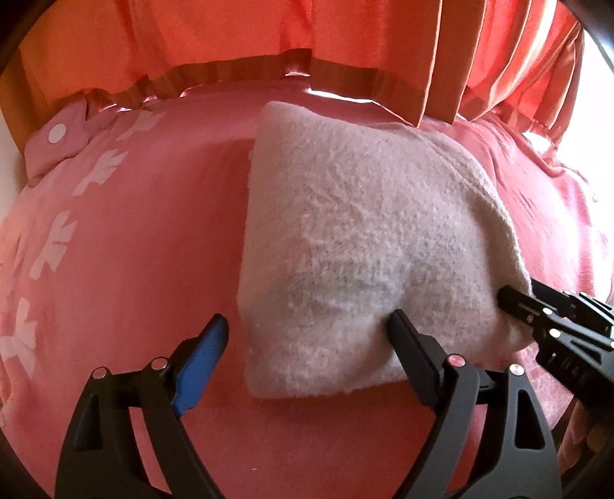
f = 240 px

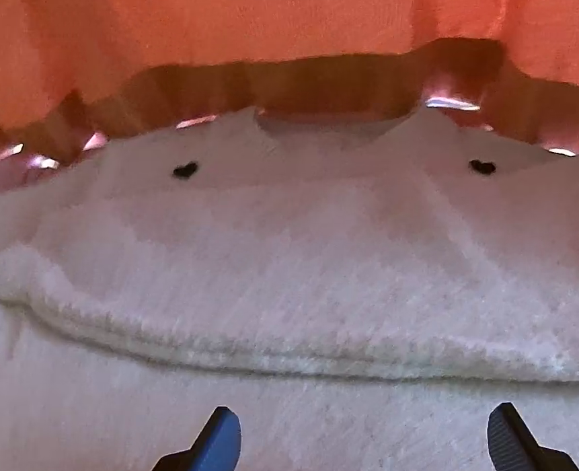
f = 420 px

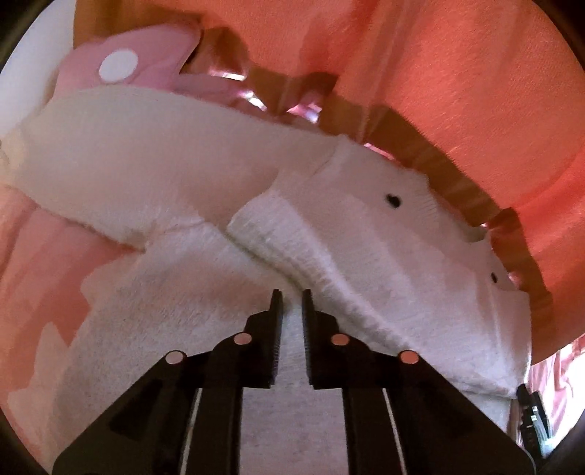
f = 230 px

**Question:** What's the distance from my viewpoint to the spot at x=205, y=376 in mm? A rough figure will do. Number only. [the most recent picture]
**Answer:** 62

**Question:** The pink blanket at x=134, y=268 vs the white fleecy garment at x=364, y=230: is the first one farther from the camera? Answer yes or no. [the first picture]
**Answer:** Yes

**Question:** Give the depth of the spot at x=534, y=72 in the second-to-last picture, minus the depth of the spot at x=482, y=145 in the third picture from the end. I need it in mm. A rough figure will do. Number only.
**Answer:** -83

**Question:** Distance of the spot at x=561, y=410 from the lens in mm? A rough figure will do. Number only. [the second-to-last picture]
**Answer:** 139

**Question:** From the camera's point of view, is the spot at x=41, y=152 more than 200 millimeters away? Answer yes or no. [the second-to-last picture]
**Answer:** Yes

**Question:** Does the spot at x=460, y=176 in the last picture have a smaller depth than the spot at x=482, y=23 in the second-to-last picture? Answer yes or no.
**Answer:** Yes

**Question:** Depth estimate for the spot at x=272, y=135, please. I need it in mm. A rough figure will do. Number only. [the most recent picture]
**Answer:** 220

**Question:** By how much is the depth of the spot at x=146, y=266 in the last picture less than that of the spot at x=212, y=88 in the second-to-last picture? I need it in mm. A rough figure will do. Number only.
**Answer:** 237

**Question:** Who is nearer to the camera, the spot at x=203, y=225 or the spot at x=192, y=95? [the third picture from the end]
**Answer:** spot at x=203, y=225

